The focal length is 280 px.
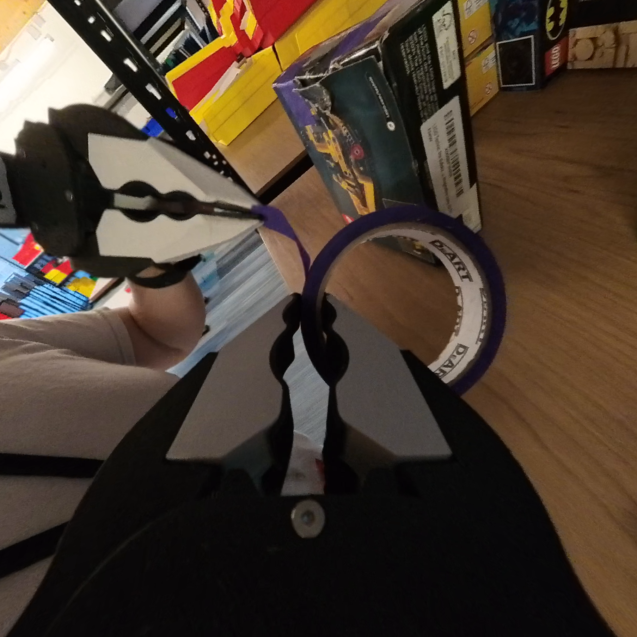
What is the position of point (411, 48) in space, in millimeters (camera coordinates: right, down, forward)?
(41, -119, 128)

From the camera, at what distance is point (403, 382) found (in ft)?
0.28

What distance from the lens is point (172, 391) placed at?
0.08 meters

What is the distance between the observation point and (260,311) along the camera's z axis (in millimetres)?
2430

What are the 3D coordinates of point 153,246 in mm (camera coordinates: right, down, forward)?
(-87, -37, 147)

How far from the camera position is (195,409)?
0.07 meters

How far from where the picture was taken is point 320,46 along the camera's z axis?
18.5 cm

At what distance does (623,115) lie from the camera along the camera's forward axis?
21.1cm

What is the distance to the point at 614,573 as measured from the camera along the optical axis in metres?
0.11

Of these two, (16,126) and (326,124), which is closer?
(326,124)

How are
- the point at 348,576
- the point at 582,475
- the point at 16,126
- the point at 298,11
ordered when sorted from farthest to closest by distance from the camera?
the point at 16,126 > the point at 298,11 > the point at 582,475 > the point at 348,576

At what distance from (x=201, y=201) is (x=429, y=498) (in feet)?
0.46

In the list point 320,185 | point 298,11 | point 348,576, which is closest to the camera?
point 348,576

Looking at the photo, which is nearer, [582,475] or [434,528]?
[434,528]

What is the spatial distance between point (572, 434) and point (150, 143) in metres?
0.24

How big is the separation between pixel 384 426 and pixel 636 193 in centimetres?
23.1

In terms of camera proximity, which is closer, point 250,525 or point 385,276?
point 250,525

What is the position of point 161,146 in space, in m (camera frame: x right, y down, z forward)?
(-0.075, -0.082, 0.135)

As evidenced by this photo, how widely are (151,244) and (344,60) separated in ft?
0.44

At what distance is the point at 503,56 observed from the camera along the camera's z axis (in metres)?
0.27

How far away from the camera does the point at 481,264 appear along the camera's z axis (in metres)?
0.13

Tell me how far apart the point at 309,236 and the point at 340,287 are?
10.9 centimetres

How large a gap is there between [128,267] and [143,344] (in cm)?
24.6
